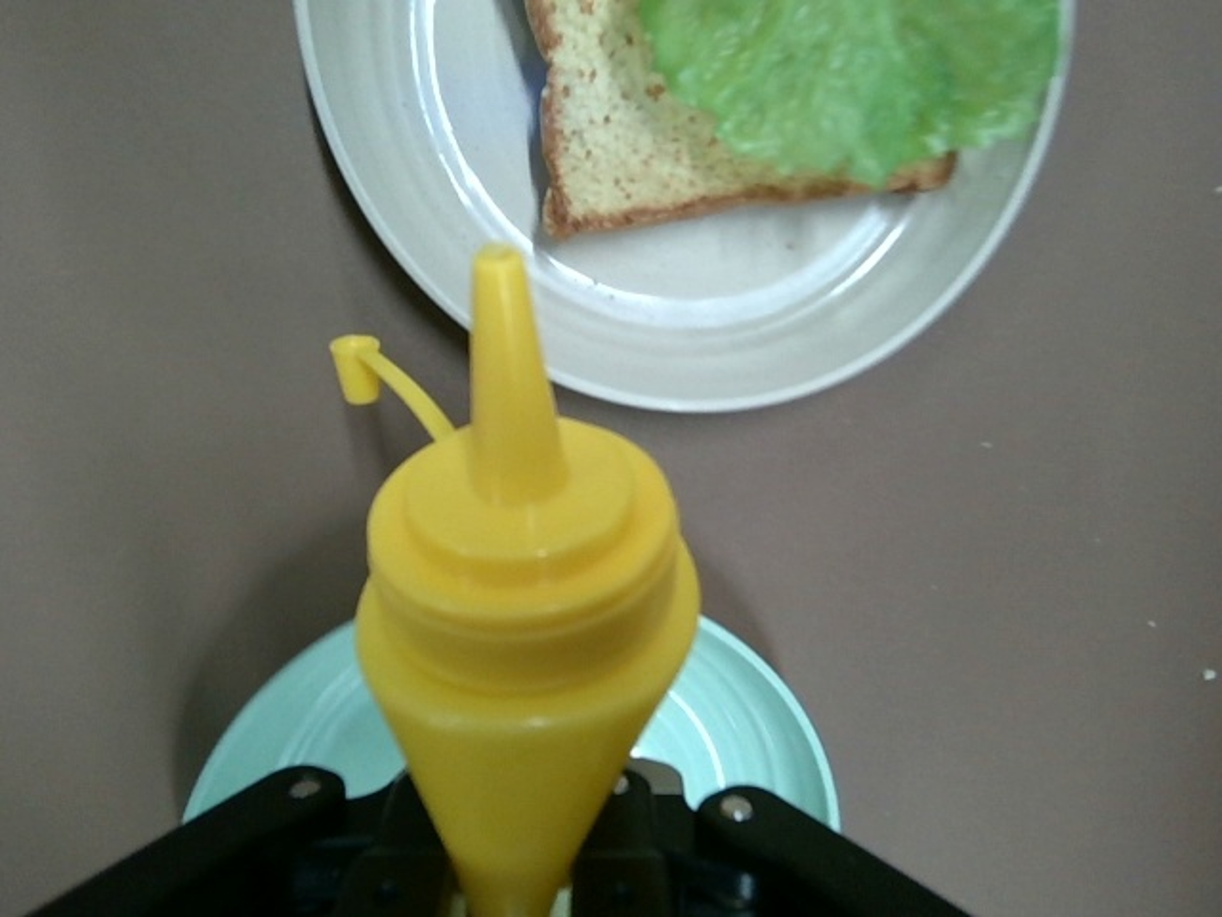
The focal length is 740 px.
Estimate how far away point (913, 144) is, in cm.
19.4
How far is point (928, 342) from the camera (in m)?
0.24
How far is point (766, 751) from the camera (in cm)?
24.1
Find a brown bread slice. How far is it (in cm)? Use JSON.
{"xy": [634, 157], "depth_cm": 19.1}
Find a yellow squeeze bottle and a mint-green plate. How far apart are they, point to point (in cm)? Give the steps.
Yellow squeeze bottle: pixel (527, 612), depth ≈ 9.1 cm
Mint-green plate: pixel (728, 726), depth ≈ 24.0 cm
Gap in the image plane ≈ 8.3 cm
Depth gap = 24.0 − 9.1 = 14.9 cm
Distance = √(gap in the image plane² + depth gap²) = √(8.3² + 14.9²) = 17.1 cm
